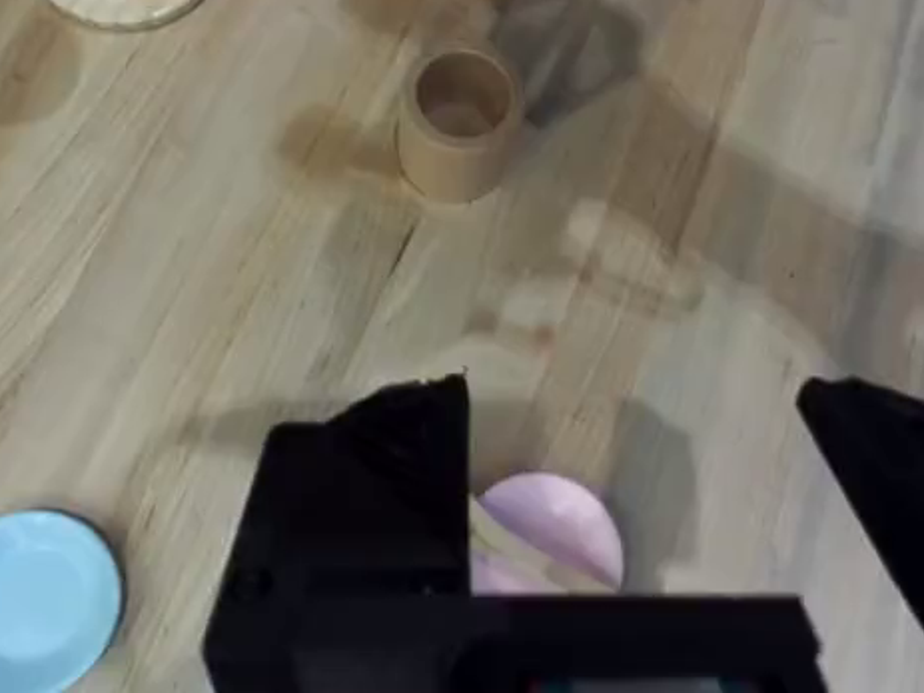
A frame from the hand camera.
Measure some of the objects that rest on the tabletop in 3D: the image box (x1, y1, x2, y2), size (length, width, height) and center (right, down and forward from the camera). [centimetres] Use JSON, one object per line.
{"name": "wooden cup", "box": [397, 44, 525, 202], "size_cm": [5.9, 5.4, 5.8], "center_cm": [-0.2, -10.5, 35.7]}

